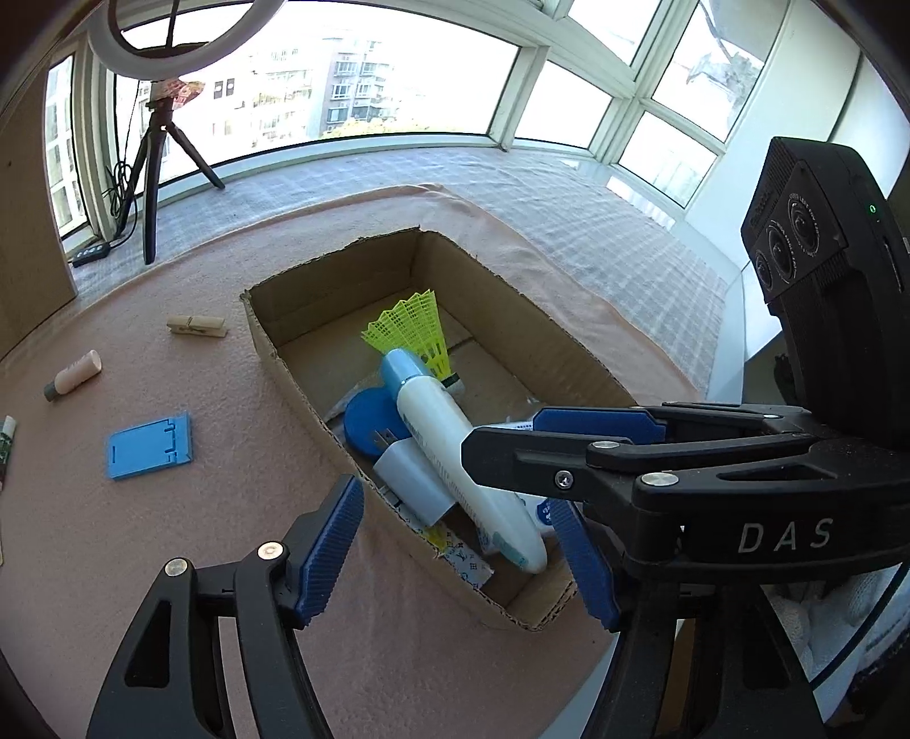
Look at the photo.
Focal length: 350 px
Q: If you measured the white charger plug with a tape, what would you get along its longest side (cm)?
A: 4.7 centimeters
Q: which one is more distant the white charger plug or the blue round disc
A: the blue round disc
